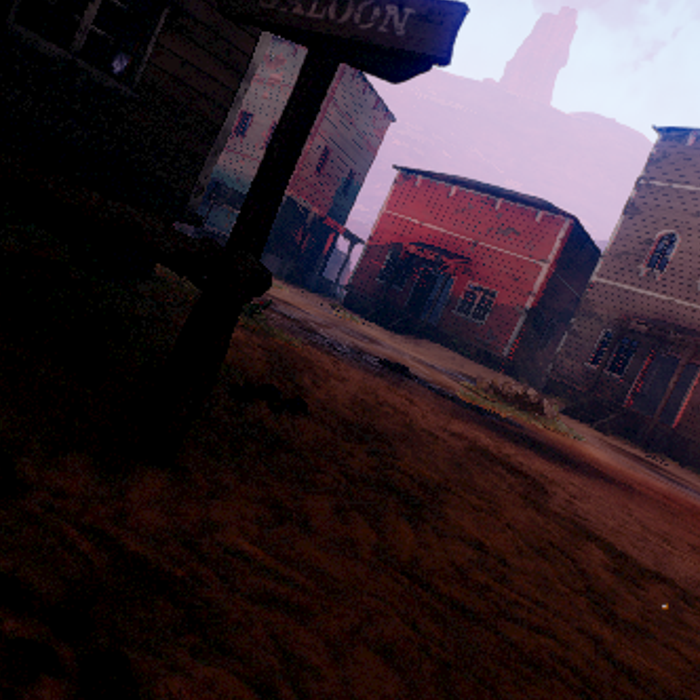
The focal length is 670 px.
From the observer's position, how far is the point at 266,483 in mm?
3070

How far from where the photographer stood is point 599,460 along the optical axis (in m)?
12.8

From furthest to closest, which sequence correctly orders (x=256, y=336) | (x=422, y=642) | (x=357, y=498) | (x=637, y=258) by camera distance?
(x=637, y=258)
(x=256, y=336)
(x=357, y=498)
(x=422, y=642)

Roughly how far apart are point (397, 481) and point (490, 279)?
26.2m

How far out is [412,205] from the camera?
31594 mm

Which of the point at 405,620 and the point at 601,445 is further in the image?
the point at 601,445

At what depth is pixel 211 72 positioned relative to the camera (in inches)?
278

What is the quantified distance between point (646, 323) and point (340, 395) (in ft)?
67.8

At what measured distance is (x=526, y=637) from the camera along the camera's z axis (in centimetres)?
282

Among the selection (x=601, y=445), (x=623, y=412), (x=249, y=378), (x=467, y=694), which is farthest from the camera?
(x=623, y=412)

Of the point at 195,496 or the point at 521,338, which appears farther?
the point at 521,338

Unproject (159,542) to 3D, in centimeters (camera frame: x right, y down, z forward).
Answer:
(-59, 59, 207)

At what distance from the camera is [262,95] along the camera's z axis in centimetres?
3309

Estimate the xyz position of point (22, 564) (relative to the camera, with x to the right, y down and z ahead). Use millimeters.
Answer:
(-811, 528, 1611)

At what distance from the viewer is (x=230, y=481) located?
288 centimetres

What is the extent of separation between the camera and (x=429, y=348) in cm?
2598

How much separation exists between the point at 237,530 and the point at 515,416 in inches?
458

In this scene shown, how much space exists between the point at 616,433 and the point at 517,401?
9.31m

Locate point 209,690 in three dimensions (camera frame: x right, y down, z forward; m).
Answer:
(-0.33, 0.76, 1.58)

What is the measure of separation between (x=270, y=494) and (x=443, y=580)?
2.61 feet

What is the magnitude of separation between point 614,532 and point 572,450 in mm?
6381

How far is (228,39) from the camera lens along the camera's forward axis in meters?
7.04

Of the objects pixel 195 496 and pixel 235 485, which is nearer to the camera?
pixel 195 496
